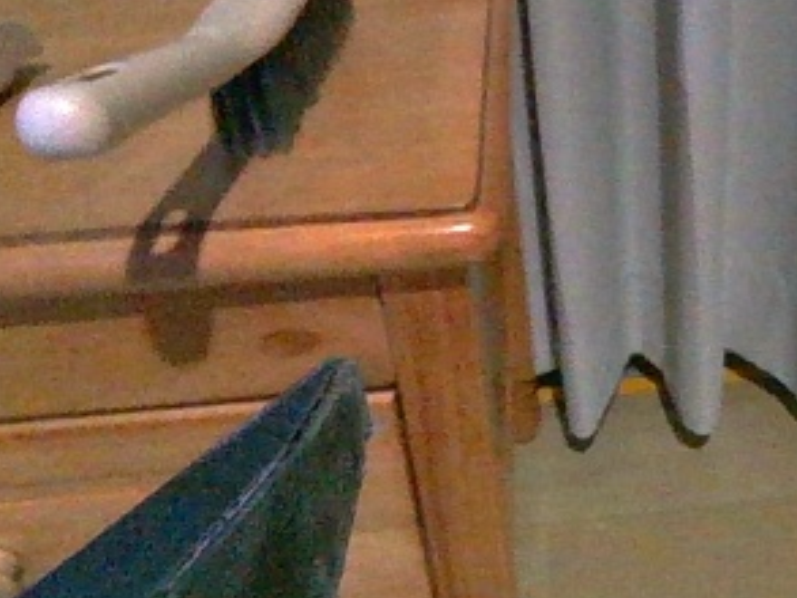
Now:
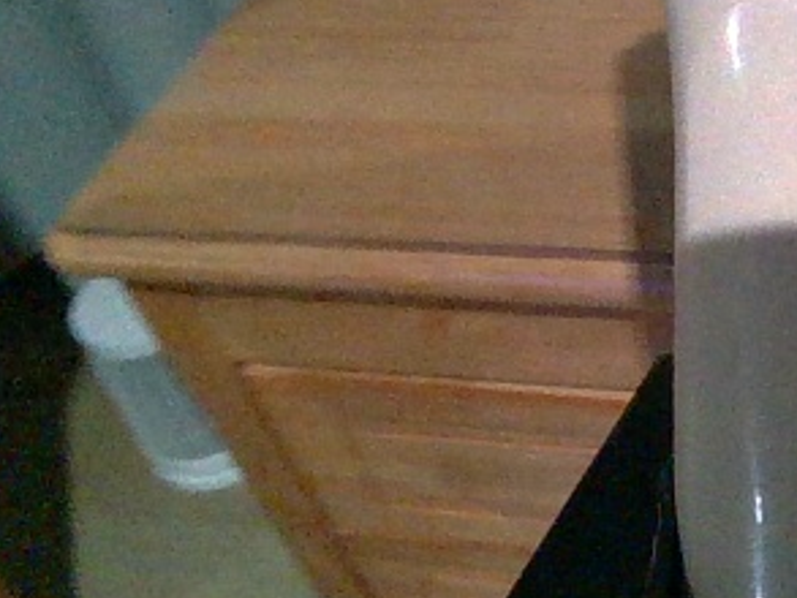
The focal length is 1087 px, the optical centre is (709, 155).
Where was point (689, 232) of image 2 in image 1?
moved
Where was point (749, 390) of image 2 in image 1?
moved
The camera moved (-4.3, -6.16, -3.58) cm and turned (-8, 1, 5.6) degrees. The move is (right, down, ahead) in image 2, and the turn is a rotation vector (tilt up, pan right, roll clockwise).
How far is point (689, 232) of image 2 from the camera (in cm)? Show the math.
Match in image 1: it moved, so can't triangulate
Depth by eye: about 8.9 cm
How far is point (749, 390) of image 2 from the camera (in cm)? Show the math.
Match in image 1: it moved, so can't triangulate
Depth by eye: about 7.9 cm
